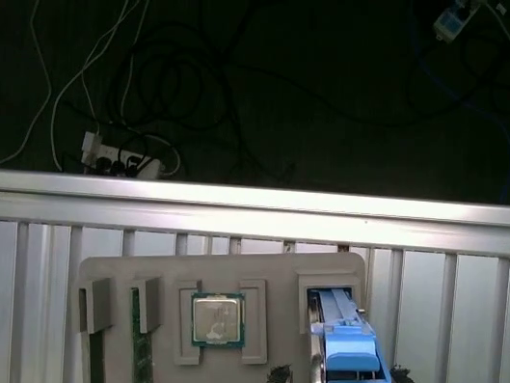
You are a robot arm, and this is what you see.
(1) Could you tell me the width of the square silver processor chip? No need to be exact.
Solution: 3 centimetres
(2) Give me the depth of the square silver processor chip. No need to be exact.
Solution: 26 centimetres
